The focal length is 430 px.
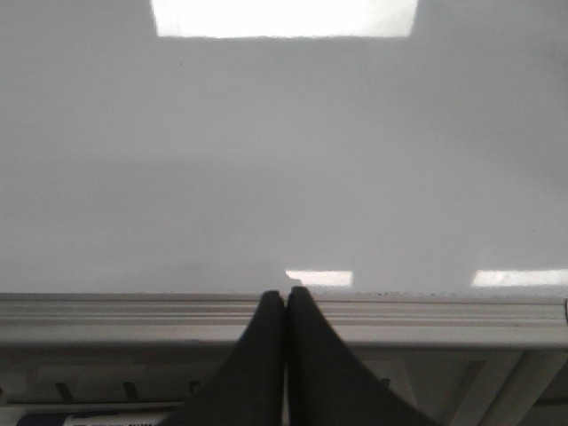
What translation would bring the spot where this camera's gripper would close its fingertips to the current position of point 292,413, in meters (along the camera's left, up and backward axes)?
(0.000, -0.015, 0.020)

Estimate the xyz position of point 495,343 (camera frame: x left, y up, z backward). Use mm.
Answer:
(-88, -60, -186)

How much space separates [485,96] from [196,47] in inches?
5.00

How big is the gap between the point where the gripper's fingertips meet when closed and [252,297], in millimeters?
61

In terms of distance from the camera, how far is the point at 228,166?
0.598ft

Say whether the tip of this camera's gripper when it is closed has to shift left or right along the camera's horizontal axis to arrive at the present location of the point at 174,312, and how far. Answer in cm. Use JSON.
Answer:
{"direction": "left", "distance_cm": 4.6}

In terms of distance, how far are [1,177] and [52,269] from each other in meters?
0.04

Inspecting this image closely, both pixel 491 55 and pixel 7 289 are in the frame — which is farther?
pixel 491 55

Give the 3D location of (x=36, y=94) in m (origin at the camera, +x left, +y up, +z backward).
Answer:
(0.101, 0.044, -0.177)

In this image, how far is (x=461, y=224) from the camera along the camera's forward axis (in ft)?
0.62

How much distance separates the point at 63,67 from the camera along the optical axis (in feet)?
0.59

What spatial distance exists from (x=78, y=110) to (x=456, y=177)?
161 millimetres

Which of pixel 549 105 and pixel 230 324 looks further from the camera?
pixel 549 105

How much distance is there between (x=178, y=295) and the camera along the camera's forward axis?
17.2 cm

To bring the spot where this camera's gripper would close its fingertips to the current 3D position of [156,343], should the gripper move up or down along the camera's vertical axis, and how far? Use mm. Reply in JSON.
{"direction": "down", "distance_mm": 23}

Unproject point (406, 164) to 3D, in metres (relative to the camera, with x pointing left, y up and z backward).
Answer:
(-0.052, 0.017, -0.189)

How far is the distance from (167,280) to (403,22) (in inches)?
5.90

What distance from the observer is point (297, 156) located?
18.5 cm

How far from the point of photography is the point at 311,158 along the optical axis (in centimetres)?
18.6

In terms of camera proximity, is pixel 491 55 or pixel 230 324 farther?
pixel 491 55

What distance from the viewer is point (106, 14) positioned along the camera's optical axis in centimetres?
18.1

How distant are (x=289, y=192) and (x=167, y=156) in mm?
53

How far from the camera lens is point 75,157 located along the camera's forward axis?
0.580 ft

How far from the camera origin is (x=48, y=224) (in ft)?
0.57

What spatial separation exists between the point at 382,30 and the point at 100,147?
0.13m
